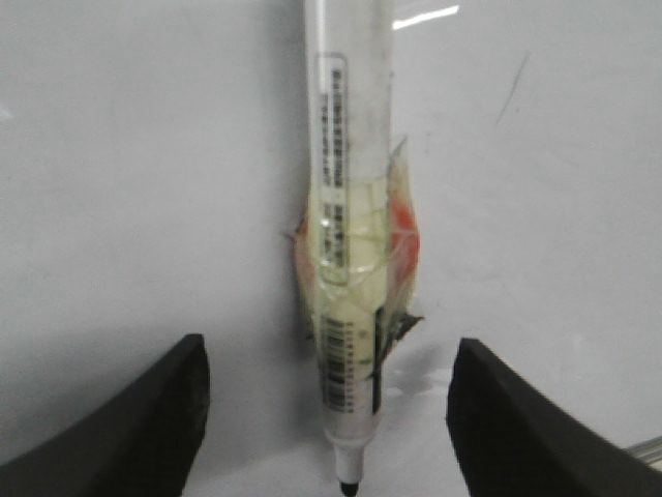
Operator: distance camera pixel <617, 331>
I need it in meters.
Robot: 0.145 meters.
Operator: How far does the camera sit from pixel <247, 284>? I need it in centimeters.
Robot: 12.1 centimeters.
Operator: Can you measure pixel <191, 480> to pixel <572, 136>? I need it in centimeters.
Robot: 13.1 centimeters.
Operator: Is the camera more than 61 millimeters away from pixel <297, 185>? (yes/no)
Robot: Yes.
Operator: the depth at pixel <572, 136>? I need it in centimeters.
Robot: 12.1 centimeters.
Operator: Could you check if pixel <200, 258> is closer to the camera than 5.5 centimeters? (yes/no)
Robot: No.
